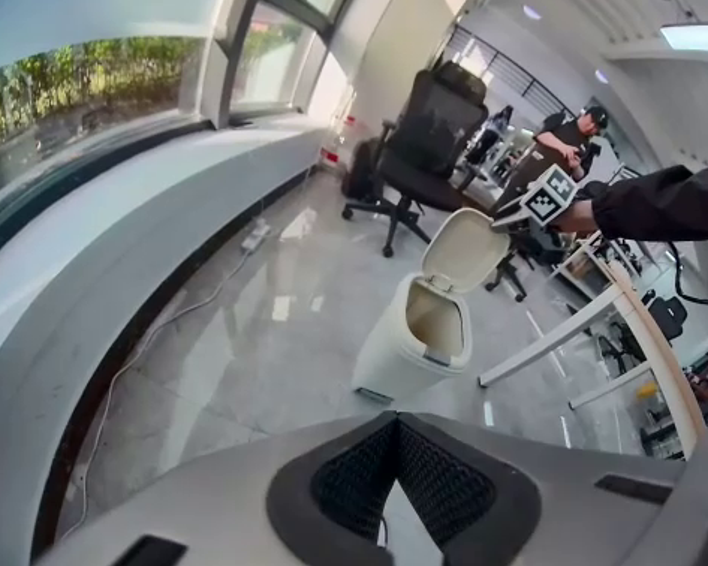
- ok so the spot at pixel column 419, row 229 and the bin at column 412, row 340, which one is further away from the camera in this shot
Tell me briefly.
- The spot at pixel column 419, row 229, I'd say.
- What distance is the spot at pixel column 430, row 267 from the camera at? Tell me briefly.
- About 59.9cm.
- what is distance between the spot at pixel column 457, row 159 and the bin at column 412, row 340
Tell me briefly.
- Estimated: 136.2cm.
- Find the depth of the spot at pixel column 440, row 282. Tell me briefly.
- About 61.5cm.
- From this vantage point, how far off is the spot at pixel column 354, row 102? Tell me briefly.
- Roughly 139.0cm from the viewpoint.
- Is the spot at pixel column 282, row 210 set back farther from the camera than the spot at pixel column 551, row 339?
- yes
